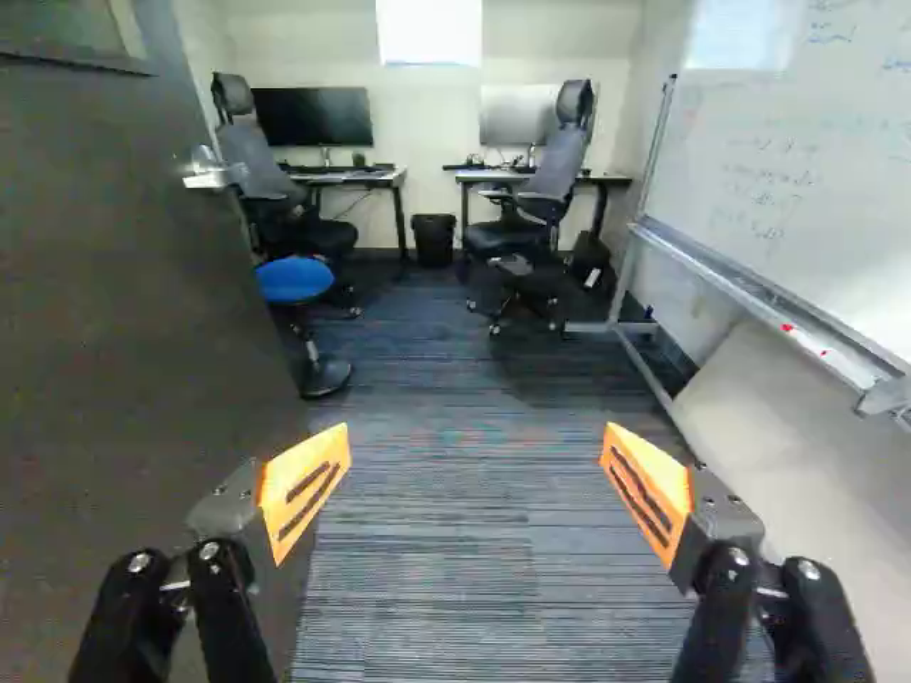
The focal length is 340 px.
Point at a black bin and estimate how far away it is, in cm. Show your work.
Location: (434, 236)
Edge pixels: (416, 241), (453, 241)
Apparent span = 453 - 416 = 37 px
Physical span: about 31.5 cm
Distance = focal length * physical span / apparent span = 340 * 31.5 / 37 = 289.5 cm
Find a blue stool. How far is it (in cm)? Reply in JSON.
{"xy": [295, 279], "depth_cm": 128.4}
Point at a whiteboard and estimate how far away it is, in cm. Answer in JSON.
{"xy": [797, 158], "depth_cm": 81.5}
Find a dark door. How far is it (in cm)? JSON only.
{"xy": [130, 315], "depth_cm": 44.1}
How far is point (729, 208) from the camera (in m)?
1.047
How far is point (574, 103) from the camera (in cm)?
164.8
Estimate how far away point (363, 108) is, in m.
2.415
